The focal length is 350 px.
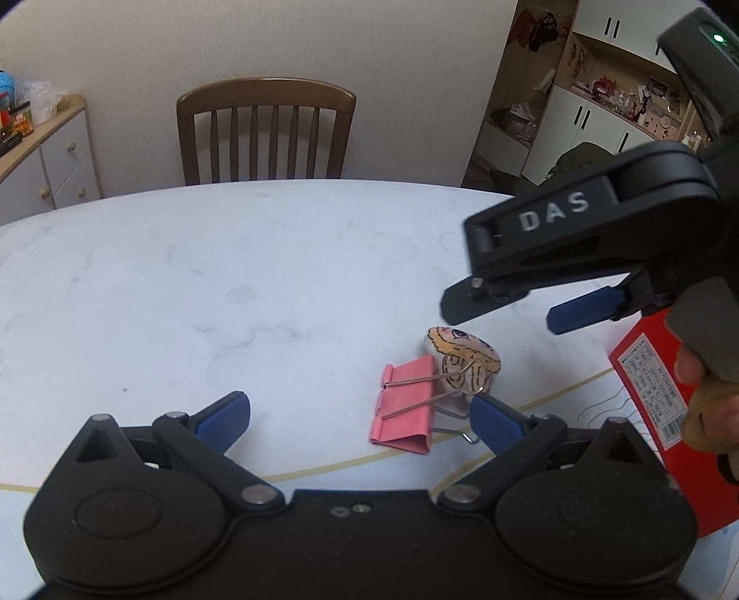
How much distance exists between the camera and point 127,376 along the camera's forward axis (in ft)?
0.567

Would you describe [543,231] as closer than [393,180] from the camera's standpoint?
Yes

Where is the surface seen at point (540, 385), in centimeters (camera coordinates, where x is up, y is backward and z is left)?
(-5.1, -22.3, -12.9)

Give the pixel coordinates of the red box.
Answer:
(656, 402)

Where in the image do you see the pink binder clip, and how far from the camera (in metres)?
[407,409], 0.173 metres

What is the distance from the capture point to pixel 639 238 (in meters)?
0.073

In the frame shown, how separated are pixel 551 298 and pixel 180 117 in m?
0.831

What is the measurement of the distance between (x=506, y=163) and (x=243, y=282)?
274.1 centimetres

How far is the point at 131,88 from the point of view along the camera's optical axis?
1.987 feet

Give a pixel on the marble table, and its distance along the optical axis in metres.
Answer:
(231, 277), 0.243 metres

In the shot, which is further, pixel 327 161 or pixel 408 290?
pixel 327 161

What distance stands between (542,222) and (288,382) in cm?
15.9

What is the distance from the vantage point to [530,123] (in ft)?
6.884

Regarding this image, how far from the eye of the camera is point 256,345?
208 millimetres

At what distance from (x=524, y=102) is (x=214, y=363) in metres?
2.916

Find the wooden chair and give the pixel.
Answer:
[266,93]

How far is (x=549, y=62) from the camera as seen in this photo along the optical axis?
1.800 m

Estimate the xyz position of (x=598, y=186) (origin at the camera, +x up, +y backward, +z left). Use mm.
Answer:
(34, -71, -63)

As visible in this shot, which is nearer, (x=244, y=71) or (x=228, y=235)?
(x=228, y=235)

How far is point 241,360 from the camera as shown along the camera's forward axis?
19.9 cm

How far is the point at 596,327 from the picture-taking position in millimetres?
284
